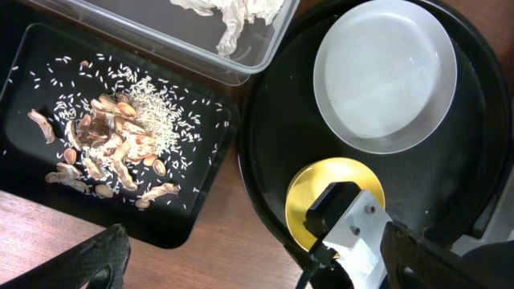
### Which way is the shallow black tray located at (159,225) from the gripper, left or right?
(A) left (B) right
(A) left

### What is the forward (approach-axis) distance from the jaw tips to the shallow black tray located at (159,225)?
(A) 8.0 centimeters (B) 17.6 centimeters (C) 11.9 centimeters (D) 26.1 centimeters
(B) 17.6 centimeters

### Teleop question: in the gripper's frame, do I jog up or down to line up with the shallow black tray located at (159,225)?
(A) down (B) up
(A) down

